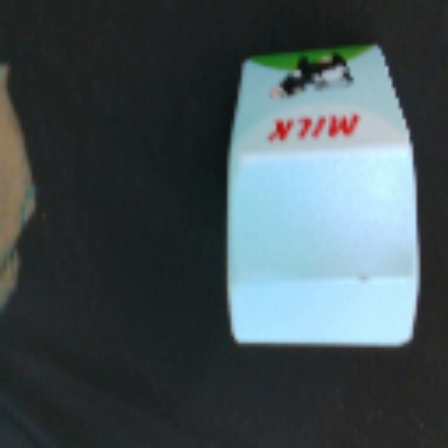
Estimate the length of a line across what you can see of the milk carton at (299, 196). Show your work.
Real size ≈ 5.0 cm
Opposite edges: (229, 196), (414, 196)
Size in the image = 414 - 229 = 185 px
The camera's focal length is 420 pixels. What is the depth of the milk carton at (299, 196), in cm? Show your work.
Depth = focal length · real size / size in the image = 420 · 5.0 / 185 = 11.4 cm
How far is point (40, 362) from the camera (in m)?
0.200
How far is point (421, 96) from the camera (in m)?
0.164
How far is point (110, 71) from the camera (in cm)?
14.7
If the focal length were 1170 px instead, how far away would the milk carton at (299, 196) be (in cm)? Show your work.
Depth = focal length · real size / size in the image = 1170 · 5.0 / 185 = 31.6 cm
